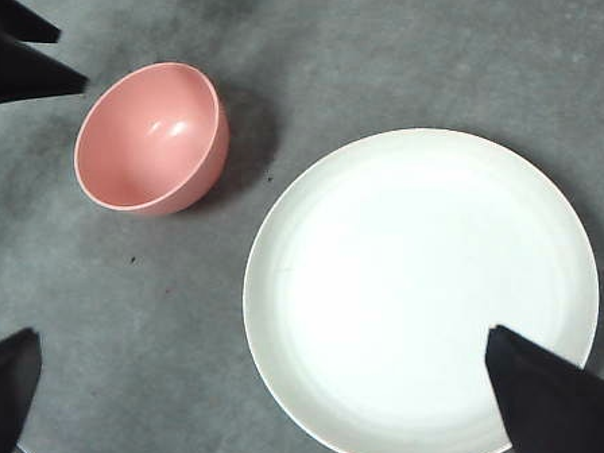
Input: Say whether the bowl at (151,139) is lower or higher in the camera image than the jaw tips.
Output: higher
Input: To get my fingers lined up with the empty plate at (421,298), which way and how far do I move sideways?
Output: right by 9.5 cm
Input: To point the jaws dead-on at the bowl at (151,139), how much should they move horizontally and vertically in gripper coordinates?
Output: left by 8.9 cm, down by 5.8 cm
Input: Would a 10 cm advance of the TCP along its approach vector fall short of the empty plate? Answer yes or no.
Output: yes
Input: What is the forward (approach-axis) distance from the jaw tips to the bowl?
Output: about 36.7 cm
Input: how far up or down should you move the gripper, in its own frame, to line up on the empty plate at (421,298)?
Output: down by 11.5 cm
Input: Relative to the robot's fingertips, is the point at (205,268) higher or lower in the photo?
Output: higher
